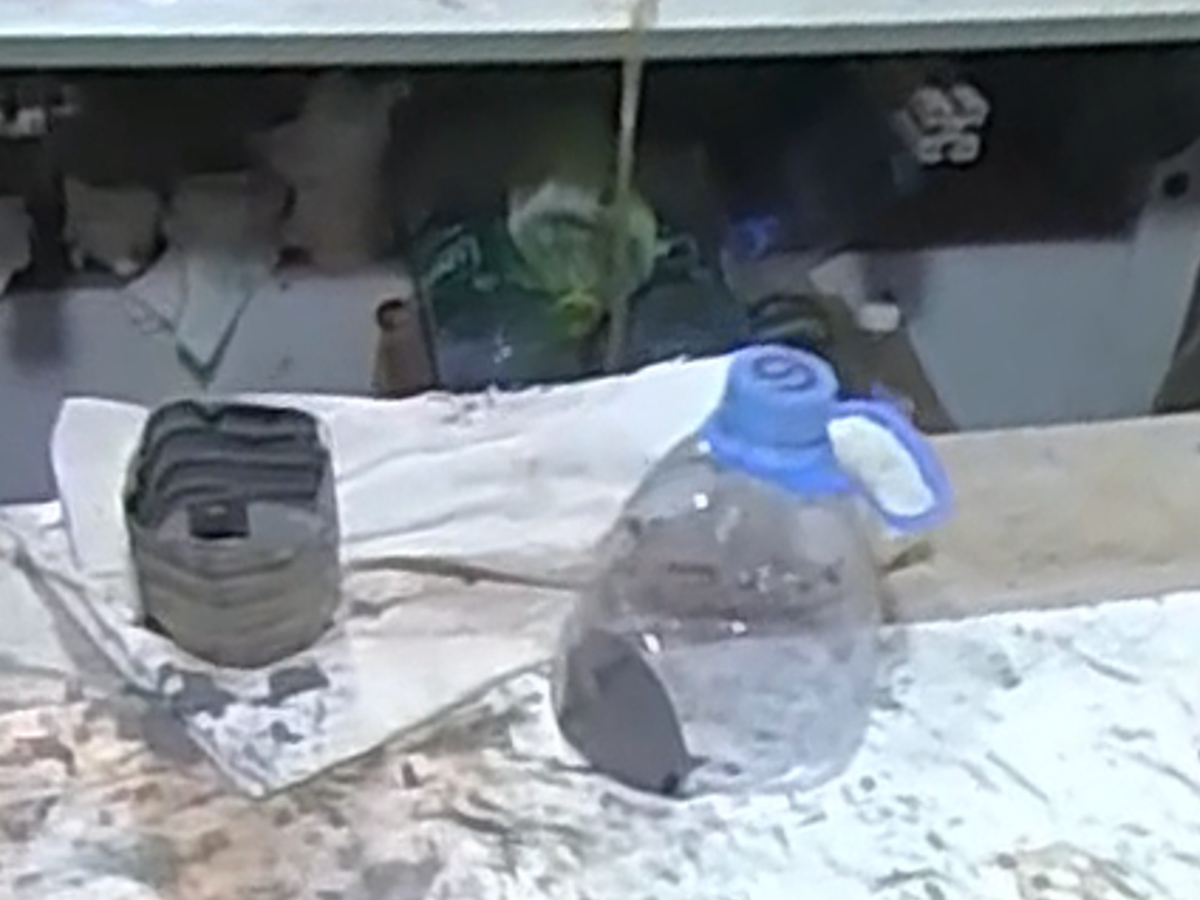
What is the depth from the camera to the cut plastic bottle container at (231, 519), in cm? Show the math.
Opposite edges: (235, 401), (235, 670)
True size across the view ≈ 8.5 cm
Apparent size = 670 - 401 = 269 px
Focal length ≈ 1960 px
Distance from the camera = focal length * true size / apparent size = 1960 * 8.5 / 269 = 61.9 cm
